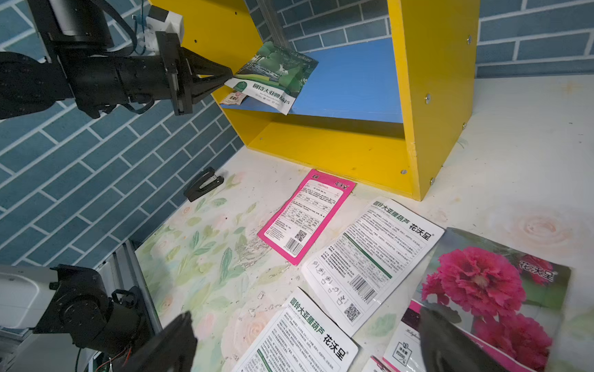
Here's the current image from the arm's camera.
<question>From where this photo was taken, how far away is the spot at pixel <446, 230>?</question>
<answer>11.9 in</answer>
<question>From where this photo was taken, how far away is the spot at pixel <53, 294>?</question>
<answer>12.1 in</answer>
<question>From where this photo was taken, how far away is the spot at pixel <389, 223>?</question>
<answer>13.5 in</answer>
